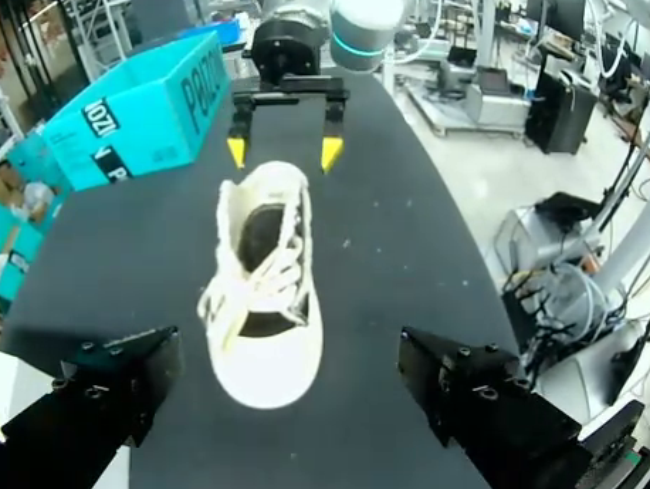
Question: Which is more close to camera, point (339, 213) or point (470, 208)?
Answer: Point (339, 213)

Question: Which has more distance from the camera: point (84, 309) or point (467, 12)?
Answer: Point (467, 12)

Question: Depth check: which is nearer the camera, point (439, 410) or point (178, 267)?
Answer: Point (439, 410)

Question: Give an estimate of the distance between point (84, 309) and point (339, 213). [millimetres] A rough figure will do.
Answer: Approximately 344 millimetres

Question: Guess how far point (498, 95) is from the lens. [millimetres] A rough figure will do.
Answer: Approximately 1590 millimetres

Question: How far is point (178, 267) located from point (439, 410) in millimetres? A rough figure will do.
Answer: Approximately 315 millimetres

Question: Give the 3D distance separating point (498, 95) and point (470, 208). [millimetres] A rough figure will do.
Answer: Approximately 944 millimetres

